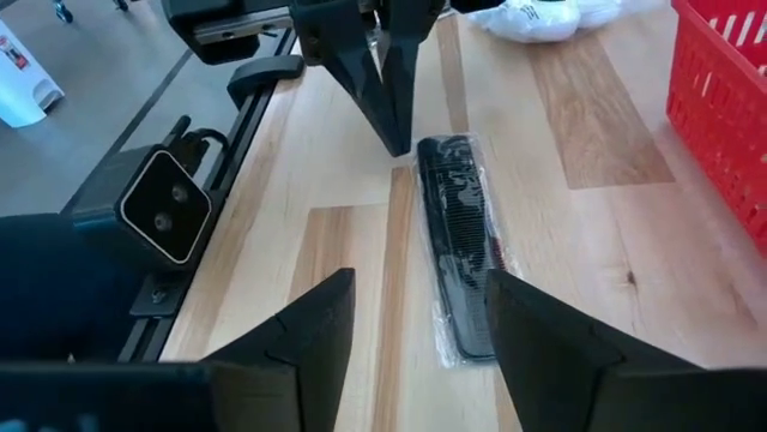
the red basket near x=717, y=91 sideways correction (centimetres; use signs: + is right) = 11.9
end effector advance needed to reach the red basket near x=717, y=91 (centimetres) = 6.2
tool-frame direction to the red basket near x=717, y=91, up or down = up
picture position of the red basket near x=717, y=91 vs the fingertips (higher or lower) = higher
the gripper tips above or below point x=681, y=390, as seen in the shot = above
